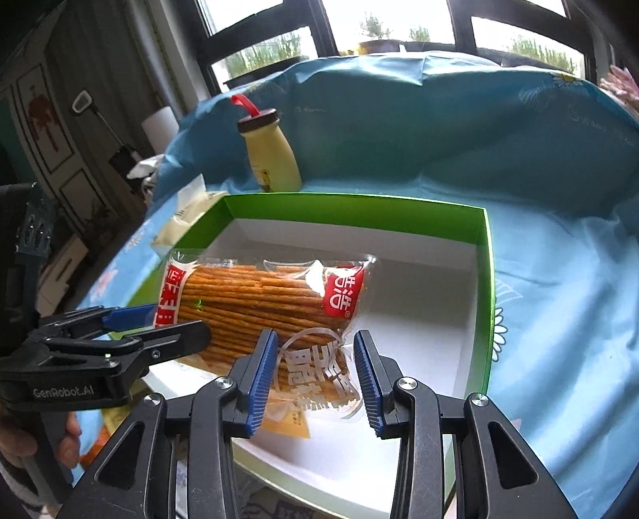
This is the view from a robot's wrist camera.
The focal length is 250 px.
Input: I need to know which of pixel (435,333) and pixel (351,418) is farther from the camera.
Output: pixel (435,333)
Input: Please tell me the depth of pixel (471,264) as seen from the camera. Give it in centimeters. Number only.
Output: 18.4
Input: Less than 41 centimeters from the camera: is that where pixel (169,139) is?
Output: no
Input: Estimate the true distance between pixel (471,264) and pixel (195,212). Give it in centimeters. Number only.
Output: 33.0
